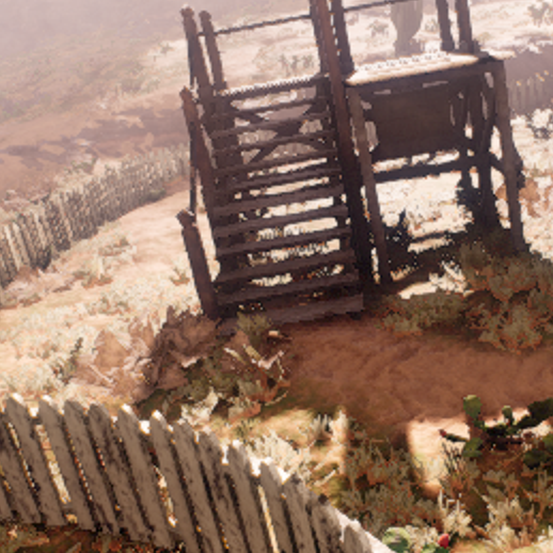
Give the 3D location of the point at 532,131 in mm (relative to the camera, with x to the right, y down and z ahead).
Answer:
(6005, -3396, 15091)

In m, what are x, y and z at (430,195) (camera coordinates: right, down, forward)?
(2.73, -1.43, 11.63)

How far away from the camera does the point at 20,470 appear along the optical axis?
5126 mm

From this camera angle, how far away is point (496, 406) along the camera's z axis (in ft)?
16.9

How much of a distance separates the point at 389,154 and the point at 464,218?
1782 mm

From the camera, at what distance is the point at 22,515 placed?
17.3ft

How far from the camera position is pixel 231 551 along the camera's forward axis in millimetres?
4070

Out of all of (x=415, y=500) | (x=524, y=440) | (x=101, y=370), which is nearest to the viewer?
(x=415, y=500)

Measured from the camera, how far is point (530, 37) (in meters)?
22.5

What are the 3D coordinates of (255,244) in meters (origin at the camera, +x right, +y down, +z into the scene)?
(-0.20, -0.38, 7.97)

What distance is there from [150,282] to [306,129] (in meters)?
10.4

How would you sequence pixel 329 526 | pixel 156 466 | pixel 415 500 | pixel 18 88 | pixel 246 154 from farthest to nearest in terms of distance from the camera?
pixel 18 88 > pixel 246 154 > pixel 156 466 > pixel 415 500 > pixel 329 526

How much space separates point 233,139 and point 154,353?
4939 millimetres

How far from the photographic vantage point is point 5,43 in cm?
4242

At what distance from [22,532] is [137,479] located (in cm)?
128

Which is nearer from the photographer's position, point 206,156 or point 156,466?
point 156,466

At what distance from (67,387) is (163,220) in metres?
7.54

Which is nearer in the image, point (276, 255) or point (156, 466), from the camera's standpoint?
point (156, 466)

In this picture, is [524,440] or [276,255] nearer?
[524,440]

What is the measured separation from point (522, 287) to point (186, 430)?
4455mm

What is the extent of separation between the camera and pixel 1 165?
24.9m

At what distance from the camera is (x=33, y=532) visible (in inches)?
206

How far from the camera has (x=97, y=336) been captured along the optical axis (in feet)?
25.5
